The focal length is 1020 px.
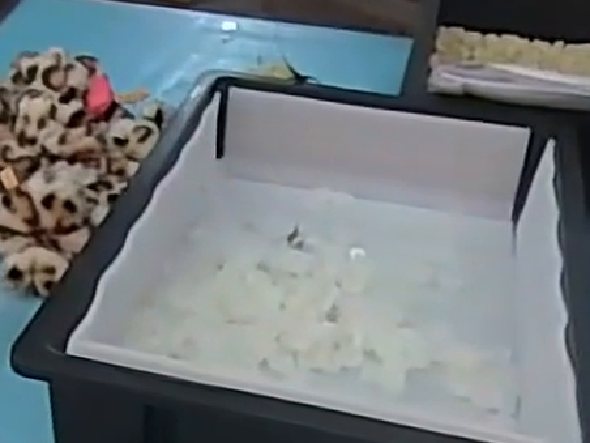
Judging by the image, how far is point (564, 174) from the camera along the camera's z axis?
78.9 centimetres

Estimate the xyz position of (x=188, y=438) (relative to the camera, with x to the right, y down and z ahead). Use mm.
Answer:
(-57, 116, 544)

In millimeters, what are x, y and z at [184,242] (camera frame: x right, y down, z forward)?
(-86, 16, 796)

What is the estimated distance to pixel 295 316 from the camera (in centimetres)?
71.2

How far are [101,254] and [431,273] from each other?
0.927ft

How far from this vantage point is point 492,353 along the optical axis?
2.327ft

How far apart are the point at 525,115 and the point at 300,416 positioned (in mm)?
430

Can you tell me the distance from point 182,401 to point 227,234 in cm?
28.5

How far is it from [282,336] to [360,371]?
0.189ft

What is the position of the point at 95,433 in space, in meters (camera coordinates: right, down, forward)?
(-0.111, 0.118, 0.558)

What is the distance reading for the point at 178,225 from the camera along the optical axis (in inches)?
32.71

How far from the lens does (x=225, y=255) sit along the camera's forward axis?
770 millimetres

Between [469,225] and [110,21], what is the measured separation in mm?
582

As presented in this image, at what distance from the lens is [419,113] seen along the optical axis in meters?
0.89

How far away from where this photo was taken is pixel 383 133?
88.6 cm

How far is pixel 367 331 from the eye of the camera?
2.315 ft

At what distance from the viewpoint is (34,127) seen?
33.78 inches
